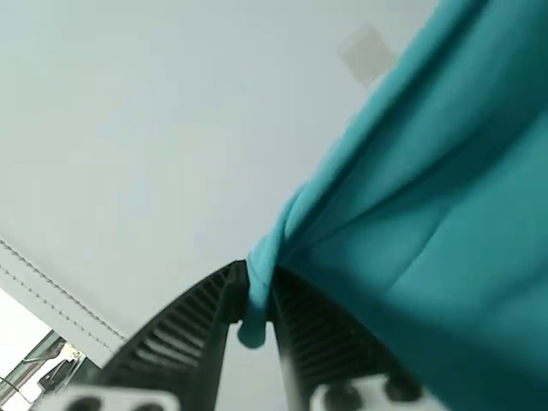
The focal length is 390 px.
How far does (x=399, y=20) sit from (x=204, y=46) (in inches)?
10.92

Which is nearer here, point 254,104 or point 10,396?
point 254,104

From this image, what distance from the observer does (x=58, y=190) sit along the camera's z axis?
1.900ft

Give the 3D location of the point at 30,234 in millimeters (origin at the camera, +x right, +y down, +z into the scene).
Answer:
(-365, 41, 586)

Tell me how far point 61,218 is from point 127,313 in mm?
175

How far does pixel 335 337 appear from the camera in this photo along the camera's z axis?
0.09 meters

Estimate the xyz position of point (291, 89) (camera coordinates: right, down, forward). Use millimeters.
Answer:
(28, -170, 560)

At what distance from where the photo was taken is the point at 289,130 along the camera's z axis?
22.32 inches

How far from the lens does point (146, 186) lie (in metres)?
0.58

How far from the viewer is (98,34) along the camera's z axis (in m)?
0.55

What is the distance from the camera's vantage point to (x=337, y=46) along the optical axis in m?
0.55

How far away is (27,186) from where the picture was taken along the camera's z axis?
57.8cm

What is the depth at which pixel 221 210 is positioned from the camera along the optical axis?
0.58 m

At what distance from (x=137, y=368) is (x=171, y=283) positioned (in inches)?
21.09

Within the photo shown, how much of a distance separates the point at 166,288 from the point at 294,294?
0.52 meters

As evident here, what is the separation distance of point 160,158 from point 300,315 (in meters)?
0.51

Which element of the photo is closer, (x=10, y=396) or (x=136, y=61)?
(x=136, y=61)

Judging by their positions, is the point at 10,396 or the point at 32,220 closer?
the point at 32,220

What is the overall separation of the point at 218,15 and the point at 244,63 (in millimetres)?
74

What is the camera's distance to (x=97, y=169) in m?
0.58

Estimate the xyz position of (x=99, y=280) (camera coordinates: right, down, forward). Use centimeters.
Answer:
(-26.4, 11.3, 59.4)
